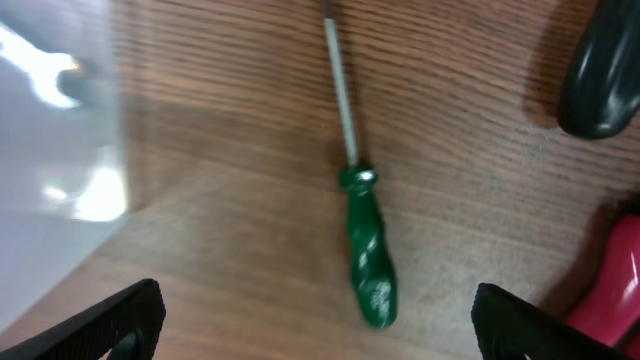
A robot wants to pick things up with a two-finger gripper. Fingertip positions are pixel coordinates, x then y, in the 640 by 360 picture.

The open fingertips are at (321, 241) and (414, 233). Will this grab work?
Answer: Yes

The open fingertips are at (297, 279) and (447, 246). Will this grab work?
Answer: Yes

